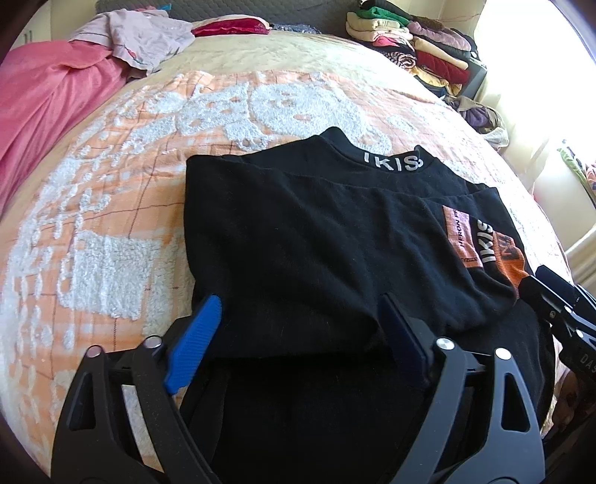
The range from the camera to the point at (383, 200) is 18.8 centimetres.
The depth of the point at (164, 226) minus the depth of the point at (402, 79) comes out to -44.4 centimetres.
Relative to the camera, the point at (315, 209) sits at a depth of 16.3 centimetres.
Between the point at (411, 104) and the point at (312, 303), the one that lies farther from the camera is the point at (411, 104).
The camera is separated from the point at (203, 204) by 15.0 centimetres.
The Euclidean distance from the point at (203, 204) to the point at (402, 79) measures 82.7 centimetres.
